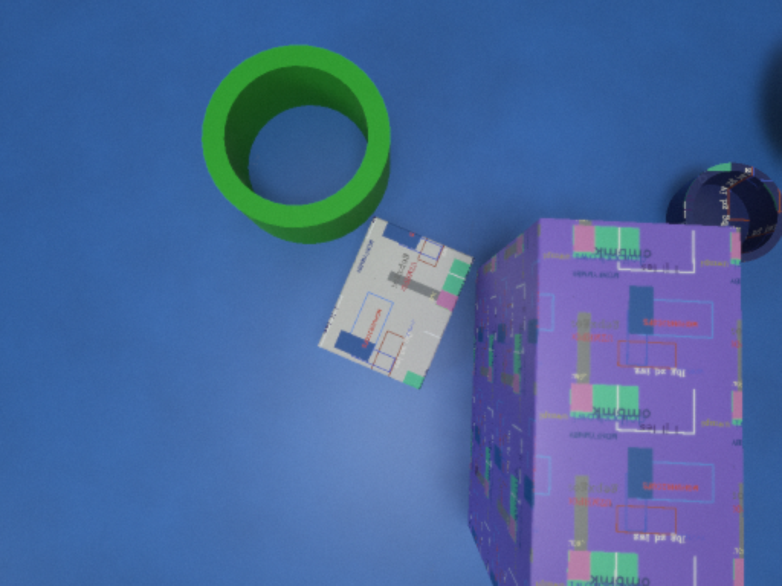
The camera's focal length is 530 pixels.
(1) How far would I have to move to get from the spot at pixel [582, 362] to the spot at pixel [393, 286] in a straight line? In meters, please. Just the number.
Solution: 0.14
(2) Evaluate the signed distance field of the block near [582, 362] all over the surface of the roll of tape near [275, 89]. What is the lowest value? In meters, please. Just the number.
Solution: 0.07
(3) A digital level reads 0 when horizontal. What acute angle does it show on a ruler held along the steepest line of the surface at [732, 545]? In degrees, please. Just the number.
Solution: 0
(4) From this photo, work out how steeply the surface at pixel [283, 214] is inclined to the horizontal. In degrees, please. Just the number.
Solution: 0
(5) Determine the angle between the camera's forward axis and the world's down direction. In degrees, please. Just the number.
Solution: 5
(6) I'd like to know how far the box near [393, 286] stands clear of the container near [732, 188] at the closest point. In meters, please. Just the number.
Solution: 0.12
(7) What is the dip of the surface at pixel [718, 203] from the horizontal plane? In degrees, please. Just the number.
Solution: 0
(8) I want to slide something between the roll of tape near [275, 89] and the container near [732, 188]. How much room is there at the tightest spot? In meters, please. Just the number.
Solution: 0.17
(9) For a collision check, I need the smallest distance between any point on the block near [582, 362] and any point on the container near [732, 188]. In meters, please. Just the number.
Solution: 0.05
